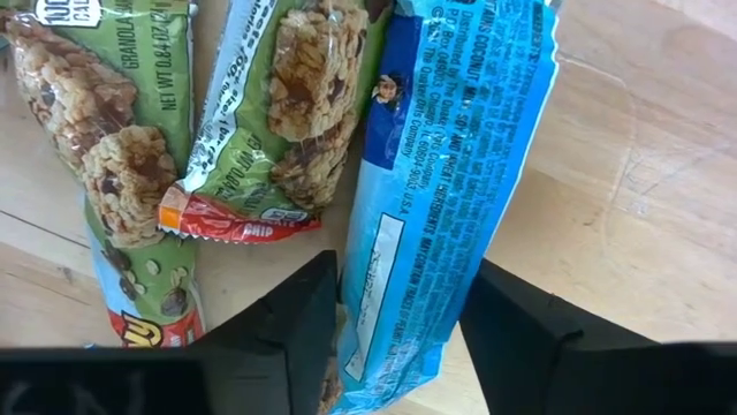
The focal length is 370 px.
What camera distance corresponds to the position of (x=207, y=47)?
3.43 inches

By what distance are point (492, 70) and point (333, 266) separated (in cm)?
5.7

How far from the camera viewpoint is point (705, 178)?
92mm

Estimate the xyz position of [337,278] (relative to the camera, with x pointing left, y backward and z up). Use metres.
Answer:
(0.007, -0.101, -0.020)

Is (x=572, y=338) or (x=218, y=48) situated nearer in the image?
(x=572, y=338)

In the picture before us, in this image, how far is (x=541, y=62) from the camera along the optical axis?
68 mm

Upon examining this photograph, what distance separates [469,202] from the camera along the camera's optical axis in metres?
0.077

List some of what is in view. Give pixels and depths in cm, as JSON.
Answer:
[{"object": "blue-wrapped granola bar", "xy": [454, 173], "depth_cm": 7.4}]

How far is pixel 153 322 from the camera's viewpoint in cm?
9.6

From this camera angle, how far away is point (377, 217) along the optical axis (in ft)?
0.267

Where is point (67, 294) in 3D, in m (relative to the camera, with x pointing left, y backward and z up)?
(0.101, -0.125, -0.030)

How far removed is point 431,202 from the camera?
77 millimetres

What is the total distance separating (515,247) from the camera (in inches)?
4.08

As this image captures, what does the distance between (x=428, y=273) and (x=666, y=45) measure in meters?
0.073

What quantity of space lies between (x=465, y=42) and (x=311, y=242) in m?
0.067

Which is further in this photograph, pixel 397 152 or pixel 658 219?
pixel 658 219

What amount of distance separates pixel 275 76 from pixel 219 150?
0.022 m
